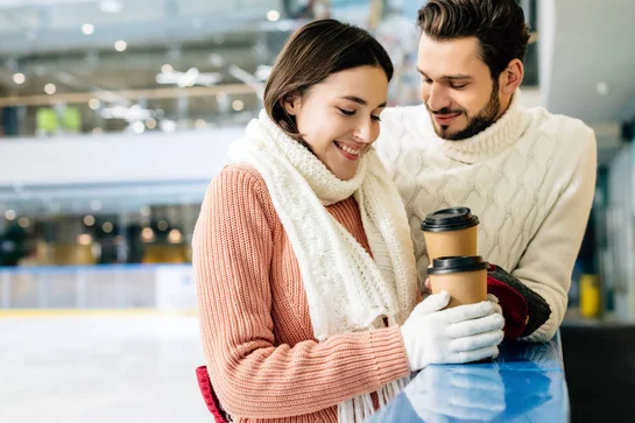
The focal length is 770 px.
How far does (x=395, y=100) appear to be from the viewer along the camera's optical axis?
14.3 m

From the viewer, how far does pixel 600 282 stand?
16.1m

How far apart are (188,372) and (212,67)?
11.1 meters

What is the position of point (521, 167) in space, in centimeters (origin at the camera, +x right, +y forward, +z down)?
(51, 194, -11)

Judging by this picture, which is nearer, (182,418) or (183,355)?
(182,418)

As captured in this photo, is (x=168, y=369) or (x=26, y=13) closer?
(x=168, y=369)

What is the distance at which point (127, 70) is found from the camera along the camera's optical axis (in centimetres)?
1843

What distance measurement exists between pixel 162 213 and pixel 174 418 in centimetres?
1136

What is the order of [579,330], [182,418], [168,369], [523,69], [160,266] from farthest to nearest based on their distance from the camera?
[160,266], [579,330], [168,369], [182,418], [523,69]

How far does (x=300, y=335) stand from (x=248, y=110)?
51.0 ft

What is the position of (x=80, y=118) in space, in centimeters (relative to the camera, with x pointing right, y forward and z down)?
(-548, 1780, -216)

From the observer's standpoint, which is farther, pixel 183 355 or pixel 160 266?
pixel 160 266

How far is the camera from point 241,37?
693 inches

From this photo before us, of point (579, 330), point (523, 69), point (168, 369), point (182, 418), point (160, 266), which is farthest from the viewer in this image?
point (160, 266)

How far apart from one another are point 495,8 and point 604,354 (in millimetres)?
8865

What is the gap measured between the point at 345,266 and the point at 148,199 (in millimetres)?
15989

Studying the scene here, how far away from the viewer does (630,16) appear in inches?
279

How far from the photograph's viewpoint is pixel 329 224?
153cm

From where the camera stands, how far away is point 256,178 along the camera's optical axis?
5.02 ft

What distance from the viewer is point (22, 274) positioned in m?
17.1

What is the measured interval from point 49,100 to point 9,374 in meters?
11.3

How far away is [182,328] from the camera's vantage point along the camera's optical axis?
13.3m

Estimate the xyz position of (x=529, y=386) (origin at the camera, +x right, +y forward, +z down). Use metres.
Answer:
(0.30, 1.09, 0.25)
